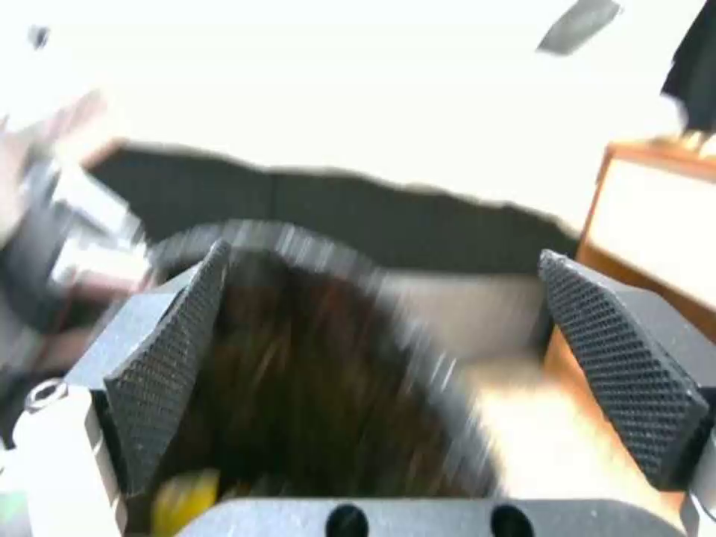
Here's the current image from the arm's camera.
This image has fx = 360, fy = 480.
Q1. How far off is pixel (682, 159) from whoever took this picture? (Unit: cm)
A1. 61.5

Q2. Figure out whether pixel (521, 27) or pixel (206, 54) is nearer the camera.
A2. pixel (206, 54)

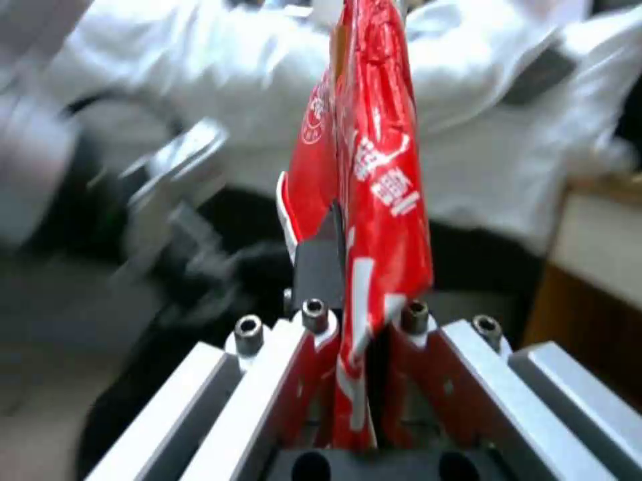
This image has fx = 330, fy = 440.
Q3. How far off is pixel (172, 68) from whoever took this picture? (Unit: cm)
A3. 44.3

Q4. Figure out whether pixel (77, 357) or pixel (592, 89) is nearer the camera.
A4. pixel (77, 357)

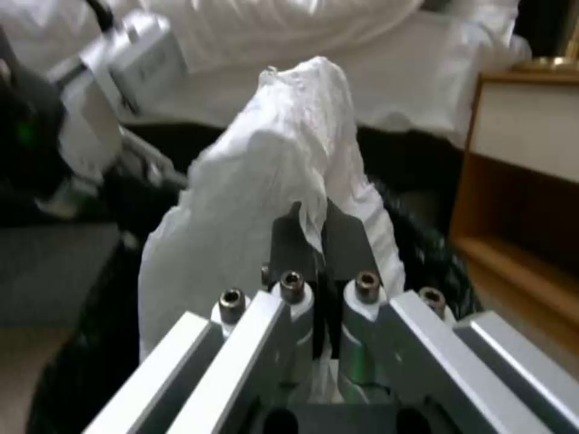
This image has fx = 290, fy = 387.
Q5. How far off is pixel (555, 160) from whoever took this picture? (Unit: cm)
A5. 63.5

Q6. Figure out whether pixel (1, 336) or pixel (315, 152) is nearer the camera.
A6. pixel (315, 152)

